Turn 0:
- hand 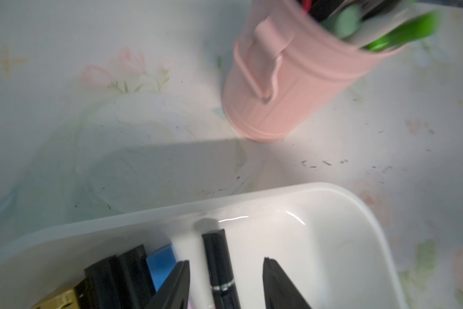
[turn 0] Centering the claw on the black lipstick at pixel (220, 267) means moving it 1 centimetre left and 5 centimetres down.
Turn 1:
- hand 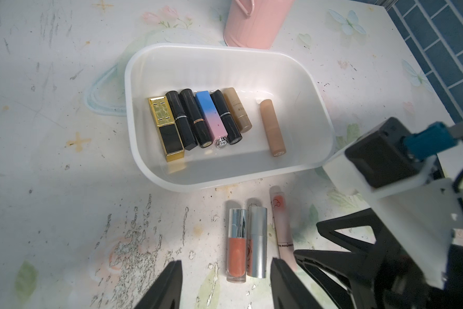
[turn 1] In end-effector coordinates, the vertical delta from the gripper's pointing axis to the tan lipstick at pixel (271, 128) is 1 centimetre up.
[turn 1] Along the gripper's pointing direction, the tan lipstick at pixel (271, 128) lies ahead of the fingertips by 20 centimetres.
